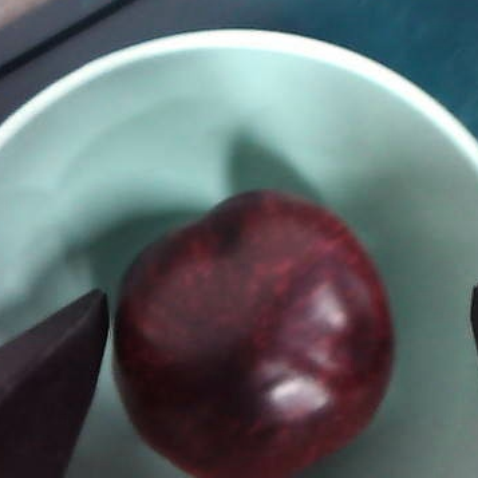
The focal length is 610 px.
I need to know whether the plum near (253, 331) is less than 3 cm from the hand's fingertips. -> Yes.
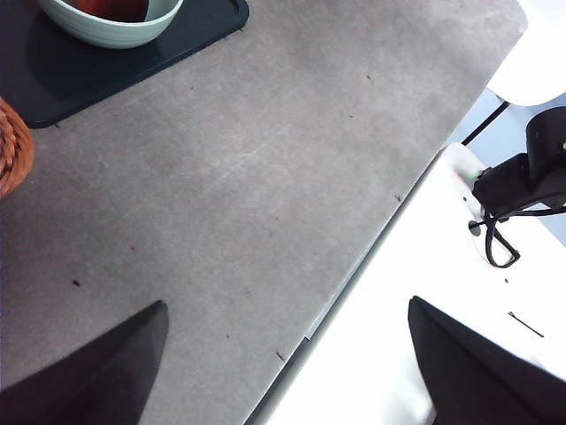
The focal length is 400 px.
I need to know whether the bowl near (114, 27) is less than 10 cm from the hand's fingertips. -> No.
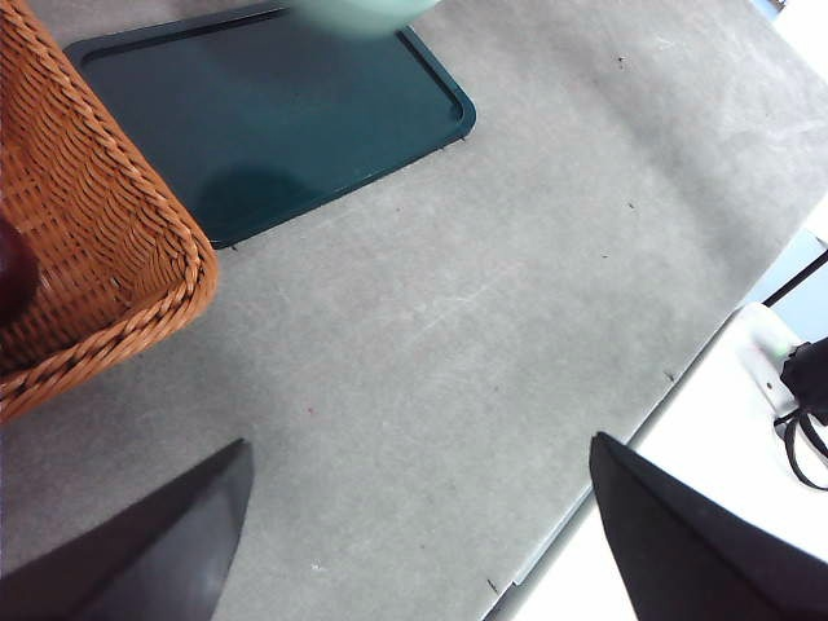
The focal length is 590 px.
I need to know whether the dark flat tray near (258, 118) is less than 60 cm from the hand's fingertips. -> Yes.
